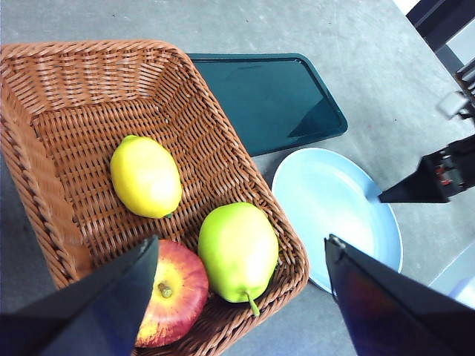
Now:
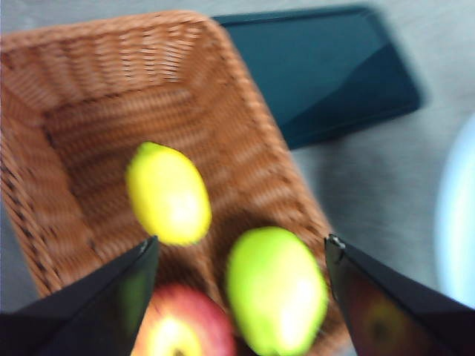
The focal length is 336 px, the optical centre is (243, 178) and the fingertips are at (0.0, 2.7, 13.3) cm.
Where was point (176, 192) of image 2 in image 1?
[156, 169]
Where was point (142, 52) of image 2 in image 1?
[122, 70]
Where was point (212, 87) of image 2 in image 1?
[177, 102]
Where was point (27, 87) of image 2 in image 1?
[23, 90]
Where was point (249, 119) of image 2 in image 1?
[209, 122]
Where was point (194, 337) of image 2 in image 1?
[175, 273]
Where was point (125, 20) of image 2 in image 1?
[112, 43]
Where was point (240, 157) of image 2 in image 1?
[202, 155]
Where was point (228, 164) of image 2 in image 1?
[192, 161]
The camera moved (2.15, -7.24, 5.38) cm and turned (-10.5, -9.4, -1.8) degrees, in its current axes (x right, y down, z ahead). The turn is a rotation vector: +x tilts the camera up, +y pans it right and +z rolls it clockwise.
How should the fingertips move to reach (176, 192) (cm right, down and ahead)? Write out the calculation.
Match in image 1: (156, 169)
Lens distortion: small
Corrected for the turn = (156, 169) rotated by (10.5, 9.4, 1.8) degrees = (213, 106)
Parallax in y = 106 - 192 = -86 px
Pixels from centre = 106 - 178 = -72 px
Depth = (focal length * move down - pixels from centre * move ahead) / parallax = (336 * (-7.24) - (-72) * 5.38) / (-86) = (-2432.64 - (-387.36)) / (-86) = -2045.28 / (-86) = 23.8 cm
Right of the camera = (x - centre x) * depth / focal length = (176 - 243) * 23.8 / 336 = -4.7 cm
Down from the camera = (y - centre y) * depth / focal length = (192 - 178) * 23.8 / 336 = 1.0 cm
Offset = (right, down, depth) - fingertips = (-4.7, 1.0, 23.8) - (0.0, 2.7, 13.3) = (-4.7, -1.7, 10.5) cm
Would the fingertips close on that exact spot? no
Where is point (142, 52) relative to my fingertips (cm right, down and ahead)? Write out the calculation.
Match in image 1: (122, 70)
Lens distortion: small
Corrected for the turn = (122, 70) rotated by (10.5, 9.4, 1.8) degrees = (179, 1)
Parallax in y = 1 - 52 = -51 px
Pixels from centre = 1 - 178 = -177 px
Depth = (focal length * move down - pixels from centre * move ahead) / parallax = (336 * (-7.24) - (-177) * 5.38) / (-51) = (-2432.64 - (-952.26)) / (-51) = -1480.38 / (-51) = 29.0 cm
Right of the camera = (x - centre x) * depth / focal length = (142 - 243) * 29.0 / 336 = -8.7 cm
Down from the camera = (y - centre y) * depth / focal length = (52 - 178) * 29.0 / 336 = -10.9 cm
Offset = (right, down, depth) - fingertips = (-8.7, -10.9, 29.0) - (0.0, 2.7, 13.3) = (-8.7, -13.6, 15.7) cm
Would the fingertips close on that exact spot? no
